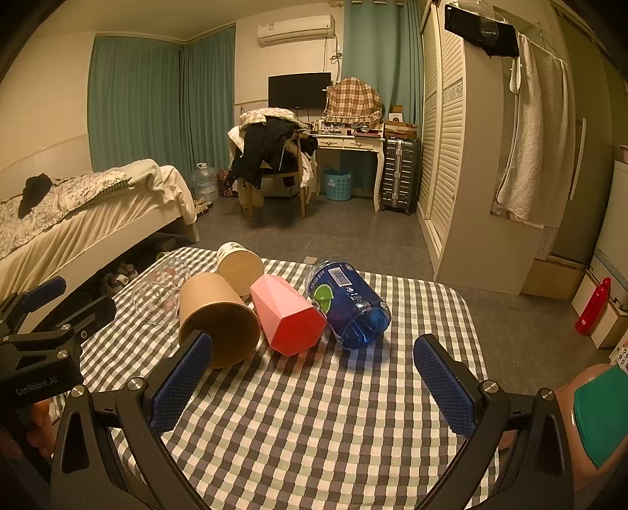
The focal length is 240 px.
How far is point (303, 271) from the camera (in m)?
0.413
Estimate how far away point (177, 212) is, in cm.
142.3
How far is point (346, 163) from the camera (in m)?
2.467
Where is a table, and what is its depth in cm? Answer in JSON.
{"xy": [314, 432], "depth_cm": 18.3}
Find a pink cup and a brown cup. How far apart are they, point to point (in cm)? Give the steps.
Pink cup: at (289, 318), depth ≈ 23.6 cm
Brown cup: at (216, 318), depth ≈ 29.2 cm
Gap across the image ≈ 10.4 cm
Depth gap = 29.2 - 23.6 = 5.6 cm
Distance = √(gap across the image² + depth gap²) = √(10.4² + 5.6²) = 11.8 cm
